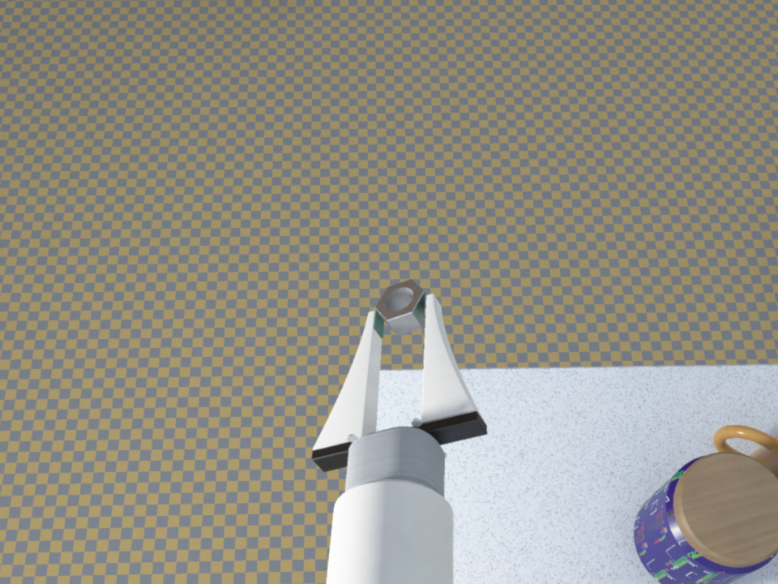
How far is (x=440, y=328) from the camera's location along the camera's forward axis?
498 mm

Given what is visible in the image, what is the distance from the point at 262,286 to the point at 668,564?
1077mm

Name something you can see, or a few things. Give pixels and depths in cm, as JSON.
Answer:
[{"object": "jar", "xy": [710, 521], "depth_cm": 65.1}]

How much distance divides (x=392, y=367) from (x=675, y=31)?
921mm

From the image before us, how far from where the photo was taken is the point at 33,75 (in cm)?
185.8

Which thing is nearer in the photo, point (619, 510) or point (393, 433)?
point (393, 433)

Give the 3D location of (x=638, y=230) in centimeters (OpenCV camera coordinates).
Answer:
(44.8, -11.0, 172.8)

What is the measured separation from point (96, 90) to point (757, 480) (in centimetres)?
152.5

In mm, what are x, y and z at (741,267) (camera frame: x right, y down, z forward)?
(622, -44, 1699)

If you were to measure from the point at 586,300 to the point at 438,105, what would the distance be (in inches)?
18.89

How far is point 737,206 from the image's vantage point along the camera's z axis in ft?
5.752

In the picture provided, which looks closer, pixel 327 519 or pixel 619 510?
pixel 619 510

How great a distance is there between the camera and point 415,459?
1.428 ft

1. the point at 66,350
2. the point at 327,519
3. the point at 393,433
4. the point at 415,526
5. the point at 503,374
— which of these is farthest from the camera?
the point at 66,350

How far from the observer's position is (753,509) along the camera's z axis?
0.655 meters

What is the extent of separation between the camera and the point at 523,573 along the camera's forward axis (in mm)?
750

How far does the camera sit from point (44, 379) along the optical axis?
1.590m

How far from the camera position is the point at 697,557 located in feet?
2.160
